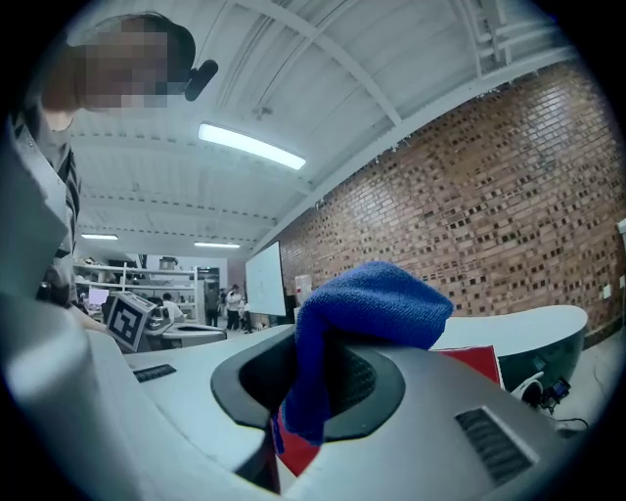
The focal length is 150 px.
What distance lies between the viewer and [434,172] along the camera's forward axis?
1176 mm

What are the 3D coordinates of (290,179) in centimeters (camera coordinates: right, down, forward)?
(-38.1, -135.0, 260.1)

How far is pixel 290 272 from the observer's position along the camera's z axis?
126.92 inches

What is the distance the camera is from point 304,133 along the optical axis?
5.886 ft

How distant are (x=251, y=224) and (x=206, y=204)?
1268 mm

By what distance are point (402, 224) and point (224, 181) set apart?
9.924 ft

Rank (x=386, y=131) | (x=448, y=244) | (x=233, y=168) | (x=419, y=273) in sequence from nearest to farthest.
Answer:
(x=448, y=244) → (x=419, y=273) → (x=386, y=131) → (x=233, y=168)

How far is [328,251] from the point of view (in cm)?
235.1

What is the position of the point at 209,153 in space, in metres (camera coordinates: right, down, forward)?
(-1.497, -1.468, 1.718)

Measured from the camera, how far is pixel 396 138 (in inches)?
59.03

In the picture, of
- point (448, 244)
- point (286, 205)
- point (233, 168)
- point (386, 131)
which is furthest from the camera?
point (286, 205)

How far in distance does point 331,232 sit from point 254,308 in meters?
1.833

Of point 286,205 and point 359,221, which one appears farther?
point 286,205

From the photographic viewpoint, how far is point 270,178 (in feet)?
7.814

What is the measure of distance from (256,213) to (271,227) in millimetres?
601

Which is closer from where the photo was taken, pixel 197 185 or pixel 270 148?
pixel 270 148

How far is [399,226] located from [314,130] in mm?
1735

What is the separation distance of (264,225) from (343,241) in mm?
2682

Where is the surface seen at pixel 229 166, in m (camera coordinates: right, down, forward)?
(-1.225, -1.284, 1.904)

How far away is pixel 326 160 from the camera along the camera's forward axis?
7.661 feet

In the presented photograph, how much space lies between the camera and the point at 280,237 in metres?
3.723

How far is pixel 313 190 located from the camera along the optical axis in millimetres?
2839

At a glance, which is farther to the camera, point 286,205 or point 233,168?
point 286,205
